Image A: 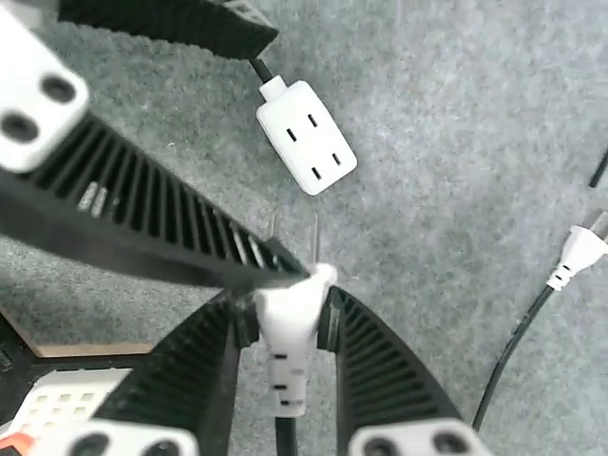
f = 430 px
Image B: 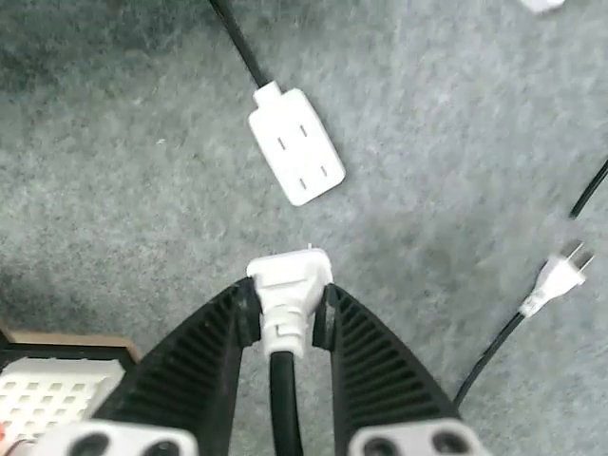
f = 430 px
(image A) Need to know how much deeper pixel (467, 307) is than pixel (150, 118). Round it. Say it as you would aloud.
five centimetres
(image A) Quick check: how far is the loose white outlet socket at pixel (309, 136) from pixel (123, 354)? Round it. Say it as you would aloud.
sixteen centimetres
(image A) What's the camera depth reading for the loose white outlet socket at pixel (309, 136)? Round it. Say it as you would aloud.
twenty-two centimetres
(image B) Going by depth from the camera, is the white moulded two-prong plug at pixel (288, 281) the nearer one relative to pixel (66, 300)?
yes
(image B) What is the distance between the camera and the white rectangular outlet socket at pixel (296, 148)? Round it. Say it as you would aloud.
twenty-two centimetres
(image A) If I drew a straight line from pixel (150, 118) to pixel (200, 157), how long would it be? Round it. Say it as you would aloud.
three centimetres
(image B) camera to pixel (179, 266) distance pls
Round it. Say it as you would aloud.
twenty-four centimetres
